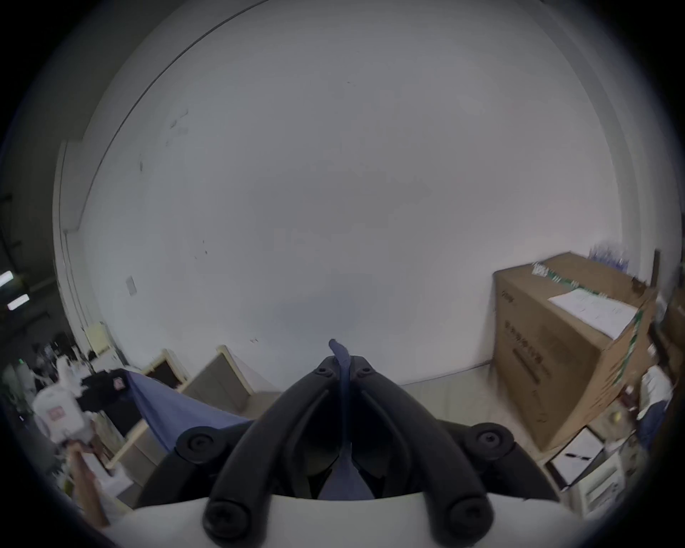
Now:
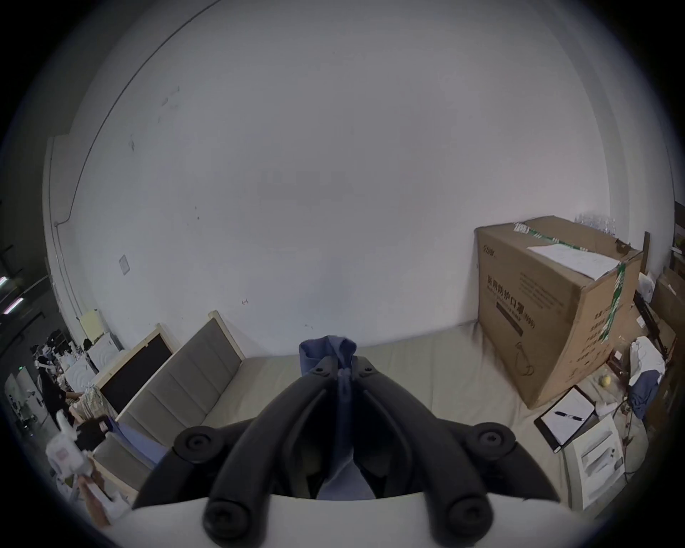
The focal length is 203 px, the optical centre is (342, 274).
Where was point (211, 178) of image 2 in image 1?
[220, 212]
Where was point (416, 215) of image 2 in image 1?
[435, 261]
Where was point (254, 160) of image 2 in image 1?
[265, 197]
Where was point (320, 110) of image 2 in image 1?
[335, 144]
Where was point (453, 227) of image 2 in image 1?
[472, 271]
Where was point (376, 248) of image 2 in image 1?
[393, 295]
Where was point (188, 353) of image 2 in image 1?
[195, 389]
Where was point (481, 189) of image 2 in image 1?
[502, 230]
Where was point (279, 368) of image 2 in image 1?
hidden
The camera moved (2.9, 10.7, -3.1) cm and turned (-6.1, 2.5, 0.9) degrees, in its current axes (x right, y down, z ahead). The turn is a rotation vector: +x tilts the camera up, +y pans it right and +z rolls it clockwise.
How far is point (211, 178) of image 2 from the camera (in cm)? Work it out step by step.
Same point in image 1: (220, 212)
Lens distortion: too large to triangulate
Estimated depth ~ 82.4 cm
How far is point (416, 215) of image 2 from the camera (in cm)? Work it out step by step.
Same point in image 1: (435, 261)
Lens distortion: too large to triangulate
Estimated depth ~ 80.0 cm
